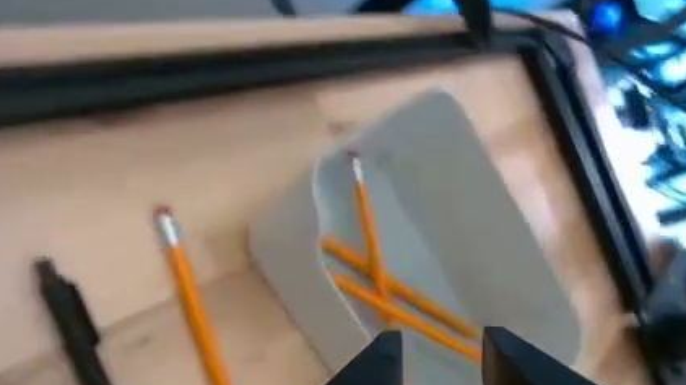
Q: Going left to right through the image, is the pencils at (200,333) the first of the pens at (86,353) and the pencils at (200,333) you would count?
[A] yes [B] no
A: B
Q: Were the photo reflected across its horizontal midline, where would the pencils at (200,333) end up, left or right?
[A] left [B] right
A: A
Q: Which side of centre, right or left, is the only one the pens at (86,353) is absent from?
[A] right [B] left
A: A
